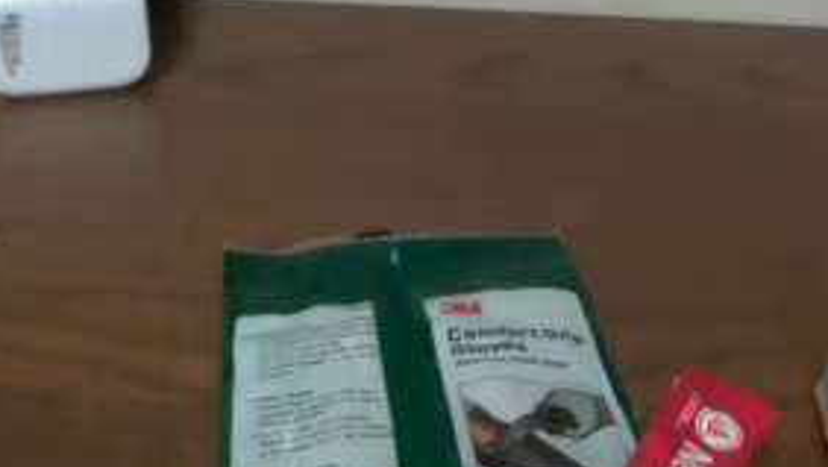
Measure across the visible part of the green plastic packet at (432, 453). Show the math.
Actual size ≈ 12.6 cm
Opposite edges: (224, 453), (629, 453)
Apparent size = 629 − 224 = 405 px
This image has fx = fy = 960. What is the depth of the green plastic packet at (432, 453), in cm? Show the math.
Distance from the camera = focal length × actual size / apparent size = 960 × 12.6 / 405 = 29.9 cm
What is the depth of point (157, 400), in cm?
32.7
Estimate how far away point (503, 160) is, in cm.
46.4
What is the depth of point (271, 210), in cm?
42.3
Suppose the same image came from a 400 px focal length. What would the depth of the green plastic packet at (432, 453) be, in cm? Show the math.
Distance from the camera = focal length × actual size / apparent size = 400 × 12.6 / 405 = 12.4 cm
